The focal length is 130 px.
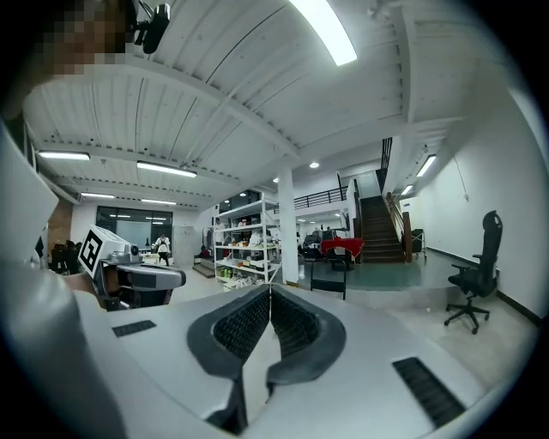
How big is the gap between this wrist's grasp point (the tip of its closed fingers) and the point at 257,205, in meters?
2.423

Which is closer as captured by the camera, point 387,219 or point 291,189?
point 291,189

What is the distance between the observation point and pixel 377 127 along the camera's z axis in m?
1.438

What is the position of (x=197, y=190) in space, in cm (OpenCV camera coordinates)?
(-259.1, -109.7, 410.1)

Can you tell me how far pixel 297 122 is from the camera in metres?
1.672

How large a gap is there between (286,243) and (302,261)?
7.704ft

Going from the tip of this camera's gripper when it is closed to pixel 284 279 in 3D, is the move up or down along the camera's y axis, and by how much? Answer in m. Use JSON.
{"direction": "down", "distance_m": 1.050}

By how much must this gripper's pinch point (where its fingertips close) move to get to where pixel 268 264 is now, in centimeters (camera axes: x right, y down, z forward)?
(-5.2, 73.4, 223.4)

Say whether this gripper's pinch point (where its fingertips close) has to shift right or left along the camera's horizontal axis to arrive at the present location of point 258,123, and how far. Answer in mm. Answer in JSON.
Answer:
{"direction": "left", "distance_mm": 177}

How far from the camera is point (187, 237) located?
5382mm

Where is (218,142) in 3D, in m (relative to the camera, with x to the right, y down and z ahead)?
(-0.955, -1.414, 1.999)

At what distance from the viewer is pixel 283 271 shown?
2413 mm

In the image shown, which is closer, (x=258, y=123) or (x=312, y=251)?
(x=258, y=123)

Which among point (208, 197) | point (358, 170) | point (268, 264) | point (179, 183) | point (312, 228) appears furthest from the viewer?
point (312, 228)

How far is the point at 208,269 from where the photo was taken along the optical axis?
167.74 inches

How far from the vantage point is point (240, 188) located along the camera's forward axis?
3725 millimetres

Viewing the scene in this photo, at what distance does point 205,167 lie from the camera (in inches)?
108.41

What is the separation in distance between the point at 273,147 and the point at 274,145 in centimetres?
5.9

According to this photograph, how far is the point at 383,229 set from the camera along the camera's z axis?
3719 millimetres

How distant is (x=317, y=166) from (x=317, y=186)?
144.9cm

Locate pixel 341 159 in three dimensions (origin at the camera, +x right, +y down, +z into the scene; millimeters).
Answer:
(3960, -3543, 6438)

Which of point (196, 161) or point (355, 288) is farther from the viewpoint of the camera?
point (196, 161)

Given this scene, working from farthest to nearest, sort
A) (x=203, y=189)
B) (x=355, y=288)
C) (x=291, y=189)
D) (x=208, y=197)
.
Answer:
1. (x=208, y=197)
2. (x=203, y=189)
3. (x=291, y=189)
4. (x=355, y=288)

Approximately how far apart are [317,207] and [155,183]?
826.4 cm

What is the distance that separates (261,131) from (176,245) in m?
5.775

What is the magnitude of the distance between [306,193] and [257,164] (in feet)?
21.787

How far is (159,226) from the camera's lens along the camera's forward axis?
4.820 metres
